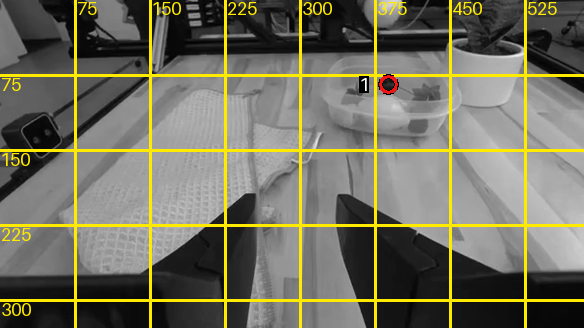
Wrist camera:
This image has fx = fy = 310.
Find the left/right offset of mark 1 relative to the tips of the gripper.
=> right 0.157 metres
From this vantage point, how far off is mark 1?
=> approx. 0.465 metres
